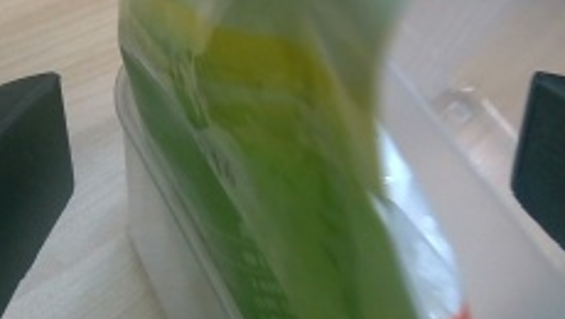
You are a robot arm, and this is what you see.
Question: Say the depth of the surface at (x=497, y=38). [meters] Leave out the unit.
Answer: 0.299

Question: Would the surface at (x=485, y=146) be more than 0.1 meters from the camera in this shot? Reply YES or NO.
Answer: YES.

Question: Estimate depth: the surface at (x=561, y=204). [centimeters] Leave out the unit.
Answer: 8.8

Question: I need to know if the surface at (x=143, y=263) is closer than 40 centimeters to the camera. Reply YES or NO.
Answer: YES.

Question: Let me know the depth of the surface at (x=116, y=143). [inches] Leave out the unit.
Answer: 9.2

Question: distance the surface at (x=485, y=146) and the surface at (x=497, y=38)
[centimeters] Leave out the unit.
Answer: 6.1

